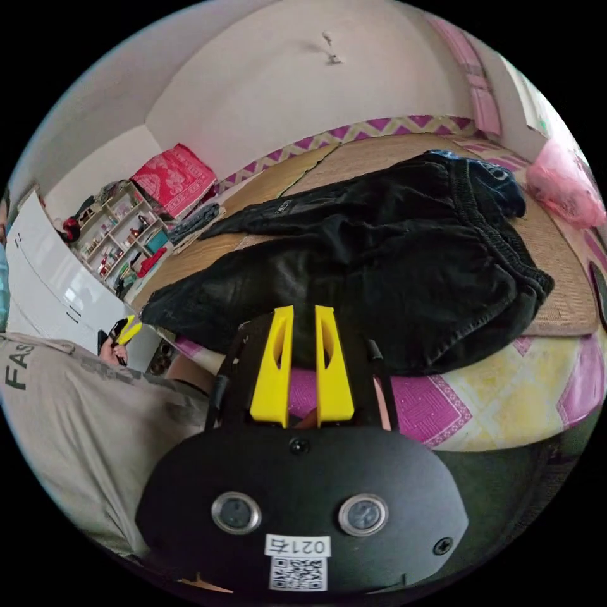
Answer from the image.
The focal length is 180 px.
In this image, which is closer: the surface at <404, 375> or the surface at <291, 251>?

The surface at <404, 375>.

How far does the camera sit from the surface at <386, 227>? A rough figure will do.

Around 344 millimetres.

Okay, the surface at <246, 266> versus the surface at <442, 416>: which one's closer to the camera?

The surface at <442, 416>.

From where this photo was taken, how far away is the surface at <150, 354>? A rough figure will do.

Around 2496 millimetres.

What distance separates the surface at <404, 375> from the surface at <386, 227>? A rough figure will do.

Around 299 millimetres.

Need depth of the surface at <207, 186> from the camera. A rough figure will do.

Around 2491 millimetres.

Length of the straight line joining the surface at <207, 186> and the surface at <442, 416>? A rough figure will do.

Around 3818 millimetres.

